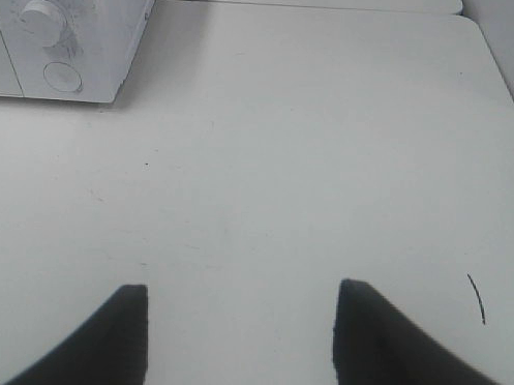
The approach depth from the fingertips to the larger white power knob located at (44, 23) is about 36 cm.
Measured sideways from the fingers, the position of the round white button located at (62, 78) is 16 cm left.
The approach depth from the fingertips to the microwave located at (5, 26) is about 39 cm.
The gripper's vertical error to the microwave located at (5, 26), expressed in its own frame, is 4 cm up.
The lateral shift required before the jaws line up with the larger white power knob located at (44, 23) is 16 cm left.
